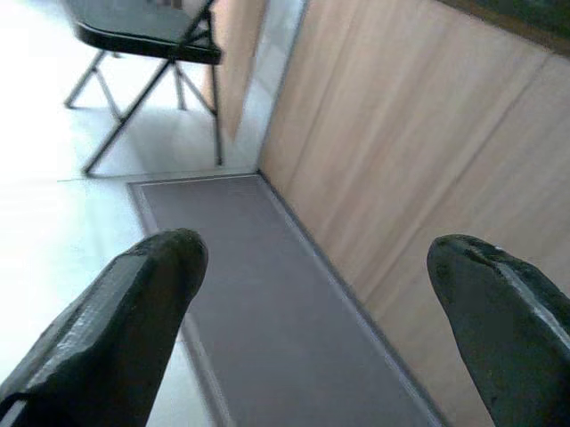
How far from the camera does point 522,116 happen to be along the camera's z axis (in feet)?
1.994

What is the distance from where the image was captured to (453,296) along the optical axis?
90 mm

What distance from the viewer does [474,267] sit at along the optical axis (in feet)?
0.264

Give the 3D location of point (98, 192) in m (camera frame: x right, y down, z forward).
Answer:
(-0.555, -0.049, 1.061)

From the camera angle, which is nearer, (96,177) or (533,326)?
(533,326)

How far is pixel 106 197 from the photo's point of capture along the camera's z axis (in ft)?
3.465

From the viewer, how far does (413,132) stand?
2.586ft

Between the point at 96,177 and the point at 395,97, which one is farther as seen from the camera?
the point at 96,177

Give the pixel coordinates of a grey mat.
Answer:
[268, 294]

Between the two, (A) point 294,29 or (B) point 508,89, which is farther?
(A) point 294,29

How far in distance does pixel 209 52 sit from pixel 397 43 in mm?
537

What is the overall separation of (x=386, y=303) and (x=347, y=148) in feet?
1.368

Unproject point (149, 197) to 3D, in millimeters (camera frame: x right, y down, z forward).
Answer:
(-411, -37, 1081)

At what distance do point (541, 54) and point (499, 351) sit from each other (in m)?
0.668

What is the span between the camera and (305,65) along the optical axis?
104.5cm

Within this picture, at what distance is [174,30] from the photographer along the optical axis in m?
1.047

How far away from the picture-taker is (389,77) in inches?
32.31

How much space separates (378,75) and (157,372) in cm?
87.9
